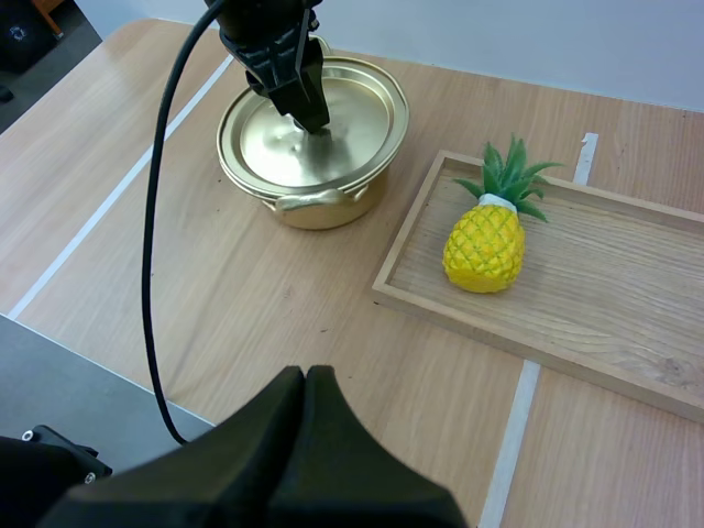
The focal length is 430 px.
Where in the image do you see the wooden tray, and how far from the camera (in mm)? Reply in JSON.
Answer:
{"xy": [617, 331], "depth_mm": 318}

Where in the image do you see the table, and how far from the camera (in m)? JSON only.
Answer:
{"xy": [275, 297], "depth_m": 0.378}

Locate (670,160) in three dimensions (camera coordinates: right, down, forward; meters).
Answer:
(0.299, -0.102, 0.399)

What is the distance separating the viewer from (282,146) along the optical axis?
0.364 meters

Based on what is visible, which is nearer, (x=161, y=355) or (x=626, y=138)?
(x=161, y=355)

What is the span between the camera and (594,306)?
1.082 feet

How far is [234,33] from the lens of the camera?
0.857 feet

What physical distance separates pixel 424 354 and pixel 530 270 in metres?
0.114

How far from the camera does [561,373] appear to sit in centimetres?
31.6

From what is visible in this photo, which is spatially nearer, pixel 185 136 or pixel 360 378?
pixel 360 378

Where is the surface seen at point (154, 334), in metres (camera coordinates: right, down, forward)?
(-0.176, 0.059, 0.374)

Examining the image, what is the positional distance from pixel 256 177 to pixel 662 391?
0.336 m

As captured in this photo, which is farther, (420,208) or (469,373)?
(420,208)

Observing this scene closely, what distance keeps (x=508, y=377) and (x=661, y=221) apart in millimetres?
190

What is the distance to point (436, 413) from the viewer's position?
1.028 ft

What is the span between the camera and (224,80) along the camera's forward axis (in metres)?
0.542

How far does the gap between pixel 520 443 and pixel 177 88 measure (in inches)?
21.81

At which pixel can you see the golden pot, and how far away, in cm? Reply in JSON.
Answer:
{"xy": [320, 202], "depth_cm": 30.9}

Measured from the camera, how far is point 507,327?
33.0 cm

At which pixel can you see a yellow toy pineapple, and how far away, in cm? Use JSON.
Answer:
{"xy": [484, 248], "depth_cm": 30.1}

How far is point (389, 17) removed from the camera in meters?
0.480
